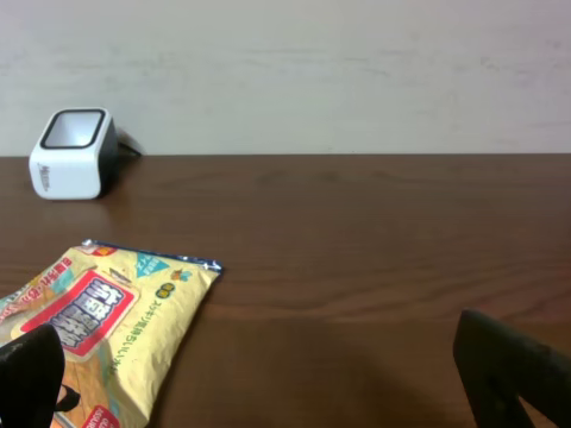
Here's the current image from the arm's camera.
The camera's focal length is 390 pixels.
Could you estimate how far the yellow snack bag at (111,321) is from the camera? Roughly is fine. around 26 cm
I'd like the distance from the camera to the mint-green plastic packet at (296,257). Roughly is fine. I can't see the mint-green plastic packet here.
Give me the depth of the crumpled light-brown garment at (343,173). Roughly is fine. I don't see a crumpled light-brown garment.
